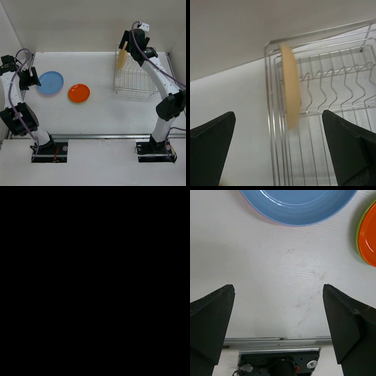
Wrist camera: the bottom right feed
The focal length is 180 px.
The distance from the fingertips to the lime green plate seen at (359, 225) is 23.8 centimeters.
